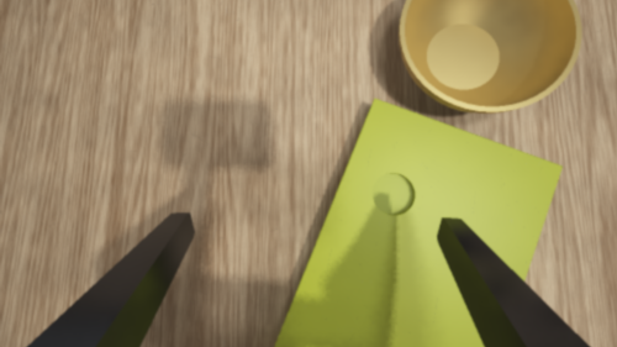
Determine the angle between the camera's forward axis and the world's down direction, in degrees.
approximately 8 degrees
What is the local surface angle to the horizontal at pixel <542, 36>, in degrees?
approximately 58 degrees
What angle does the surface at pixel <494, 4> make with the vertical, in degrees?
approximately 42 degrees
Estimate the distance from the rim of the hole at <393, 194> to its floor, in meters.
approximately 0.005 m
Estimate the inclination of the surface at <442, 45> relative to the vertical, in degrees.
approximately 90 degrees
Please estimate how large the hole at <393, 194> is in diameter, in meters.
approximately 0.023 m
